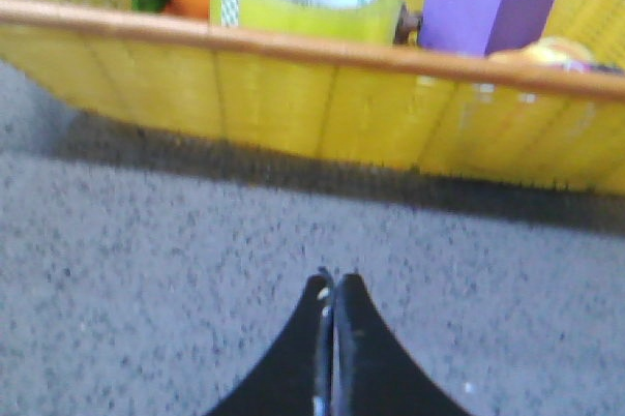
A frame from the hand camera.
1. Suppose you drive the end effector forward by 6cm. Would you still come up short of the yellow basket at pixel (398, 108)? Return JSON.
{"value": true}
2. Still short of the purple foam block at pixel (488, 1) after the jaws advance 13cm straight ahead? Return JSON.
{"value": true}
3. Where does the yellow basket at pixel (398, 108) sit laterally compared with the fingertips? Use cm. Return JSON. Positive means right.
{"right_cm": 2.6}
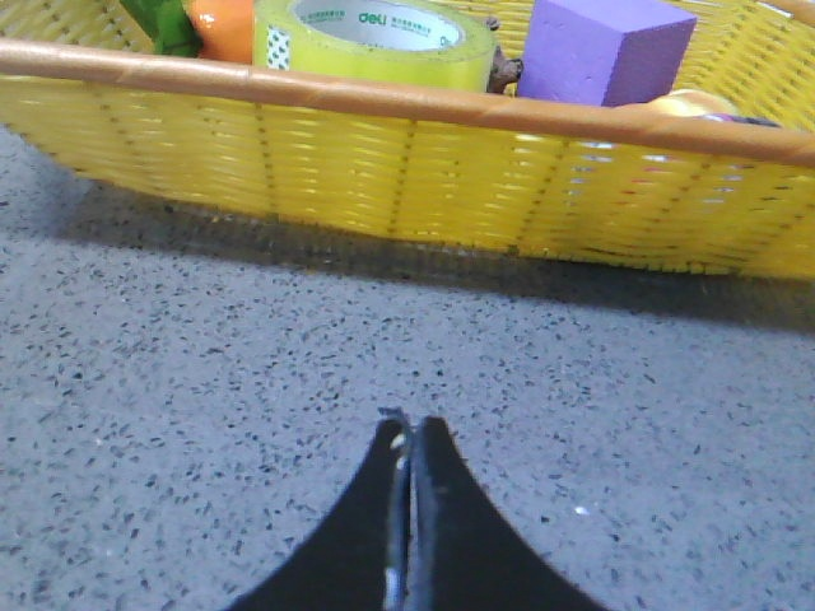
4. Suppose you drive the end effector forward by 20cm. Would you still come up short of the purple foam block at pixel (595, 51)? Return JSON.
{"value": true}
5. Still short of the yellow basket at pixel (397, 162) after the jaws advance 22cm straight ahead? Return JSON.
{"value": false}
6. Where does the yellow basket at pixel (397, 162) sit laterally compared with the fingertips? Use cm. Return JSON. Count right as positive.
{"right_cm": -0.4}
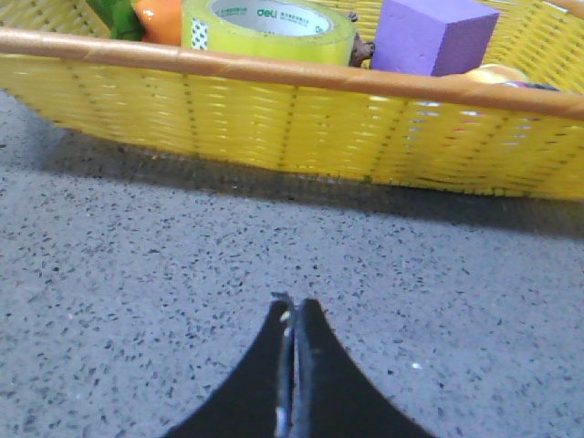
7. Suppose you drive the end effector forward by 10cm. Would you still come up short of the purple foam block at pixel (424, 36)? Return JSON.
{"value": true}
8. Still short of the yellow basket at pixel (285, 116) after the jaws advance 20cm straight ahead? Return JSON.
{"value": false}
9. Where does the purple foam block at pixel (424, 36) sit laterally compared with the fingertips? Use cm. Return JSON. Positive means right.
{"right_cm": 9.3}
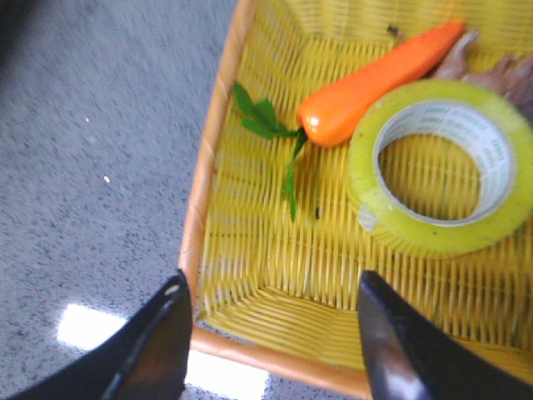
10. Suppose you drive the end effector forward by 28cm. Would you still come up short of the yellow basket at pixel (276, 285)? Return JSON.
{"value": false}
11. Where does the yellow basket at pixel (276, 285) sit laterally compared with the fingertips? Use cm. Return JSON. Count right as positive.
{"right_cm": 0.6}
